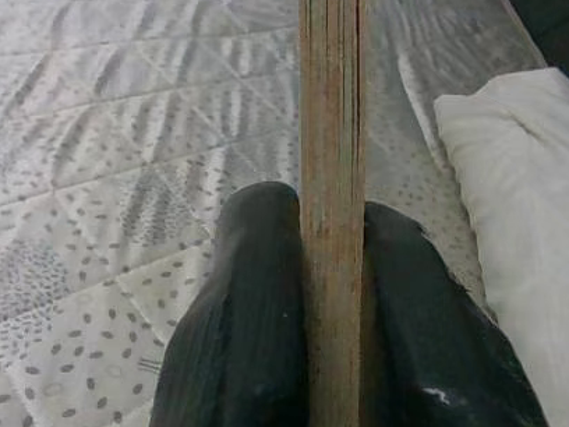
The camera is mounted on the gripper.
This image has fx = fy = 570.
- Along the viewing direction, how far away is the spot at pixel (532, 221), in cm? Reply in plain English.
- From where the picture was taken, the spot at pixel (532, 221) is about 52.1 cm away.
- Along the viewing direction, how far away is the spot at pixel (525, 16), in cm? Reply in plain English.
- From where the picture was taken, the spot at pixel (525, 16) is about 116.7 cm away.
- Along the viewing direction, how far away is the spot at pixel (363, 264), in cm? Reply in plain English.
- From where the picture was taken, the spot at pixel (363, 264) is about 7.4 cm away.
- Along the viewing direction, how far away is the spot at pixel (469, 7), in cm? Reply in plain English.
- From where the picture was taken, the spot at pixel (469, 7) is about 114.4 cm away.
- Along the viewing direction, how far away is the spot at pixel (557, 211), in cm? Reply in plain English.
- From where the picture was taken, the spot at pixel (557, 211) is about 51.1 cm away.
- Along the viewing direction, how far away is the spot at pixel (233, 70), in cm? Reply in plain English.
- From where the picture was taken, the spot at pixel (233, 70) is about 71.4 cm away.
